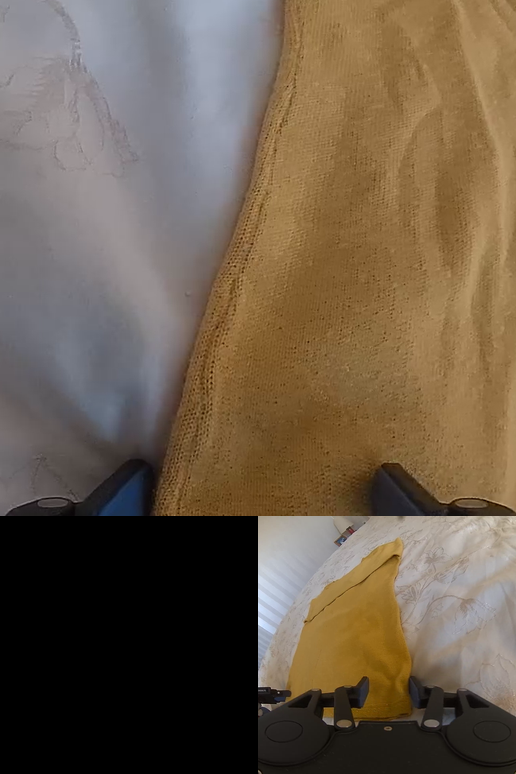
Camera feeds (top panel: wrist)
The spot at pixel (436, 62) appears at a camera distance of 210 mm.
How much farther the spot at pixel (359, 113) is than the spot at pixel (31, 5) from the camera: 31 mm.
From where the picture was taken, the spot at pixel (192, 207) is about 151 mm away.
From where the picture was taken, the spot at pixel (134, 302) is about 136 mm away.
